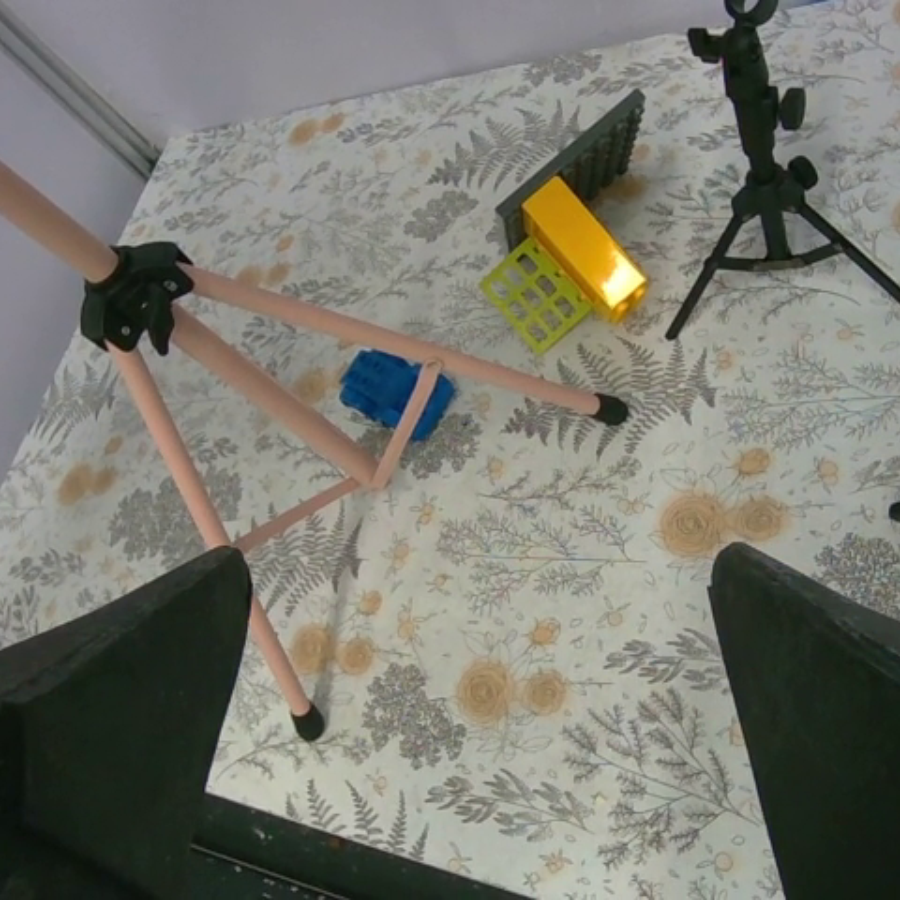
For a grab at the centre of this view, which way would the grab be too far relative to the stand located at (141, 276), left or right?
right
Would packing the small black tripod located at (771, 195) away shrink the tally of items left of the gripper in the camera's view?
no
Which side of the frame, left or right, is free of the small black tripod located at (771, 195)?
left
